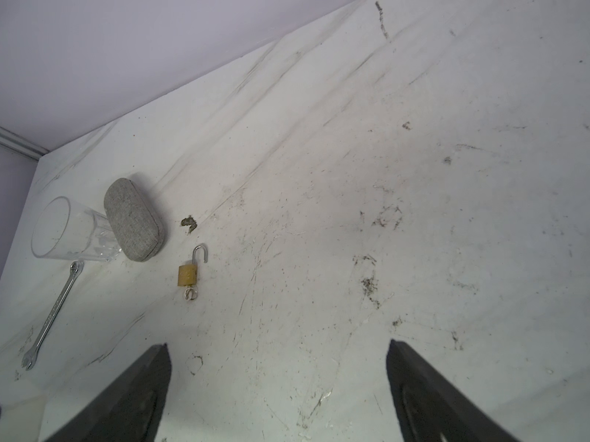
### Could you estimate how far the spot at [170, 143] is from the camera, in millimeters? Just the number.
417

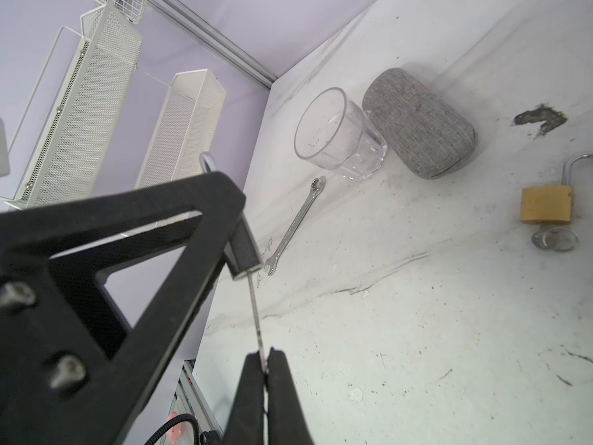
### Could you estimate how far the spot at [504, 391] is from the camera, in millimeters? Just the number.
202

